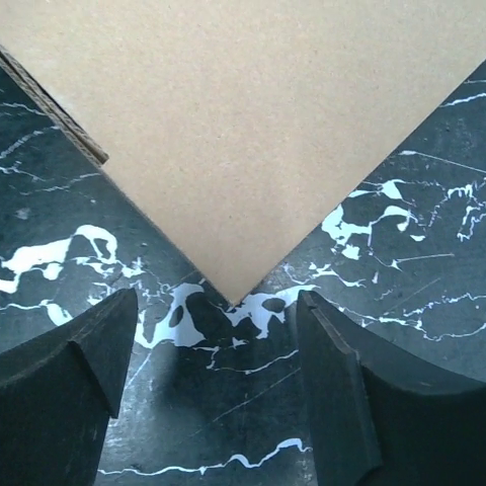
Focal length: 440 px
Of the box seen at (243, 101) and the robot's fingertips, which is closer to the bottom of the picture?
the robot's fingertips

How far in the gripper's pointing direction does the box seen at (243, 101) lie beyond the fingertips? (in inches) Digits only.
1.7

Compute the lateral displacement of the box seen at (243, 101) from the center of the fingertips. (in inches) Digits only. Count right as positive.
+0.4

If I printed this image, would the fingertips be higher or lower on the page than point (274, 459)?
higher

